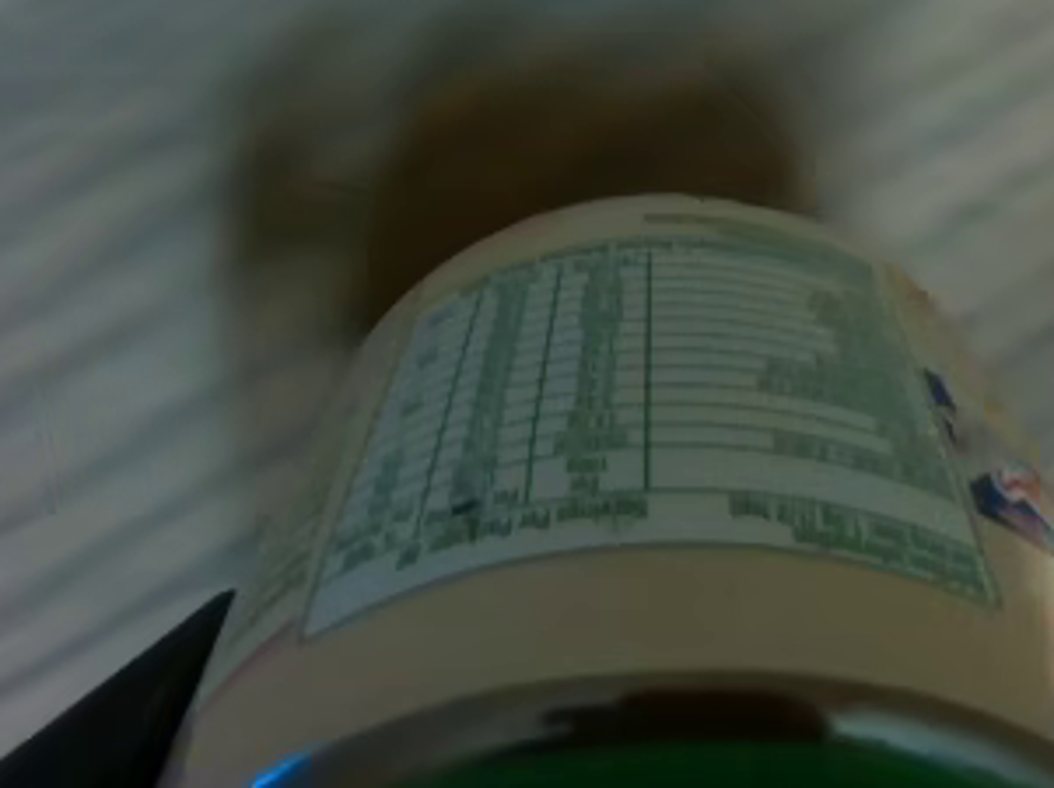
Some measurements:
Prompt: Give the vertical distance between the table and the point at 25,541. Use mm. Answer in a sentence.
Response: Measured up from the table, the point at 25,541 is at 0 mm.

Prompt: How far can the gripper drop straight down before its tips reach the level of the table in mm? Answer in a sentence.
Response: To bring its tips level with the table, the hand must descend 51 mm.

